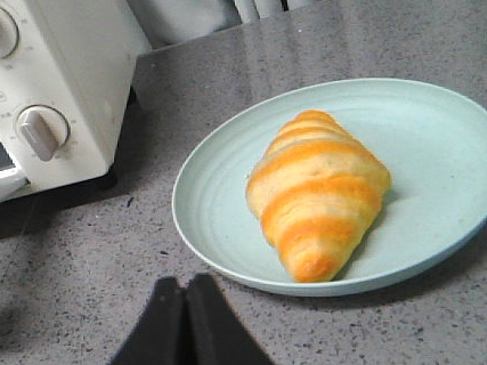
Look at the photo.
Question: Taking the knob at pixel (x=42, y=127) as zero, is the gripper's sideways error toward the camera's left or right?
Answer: Right.

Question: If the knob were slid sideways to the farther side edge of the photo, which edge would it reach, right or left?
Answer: Right.

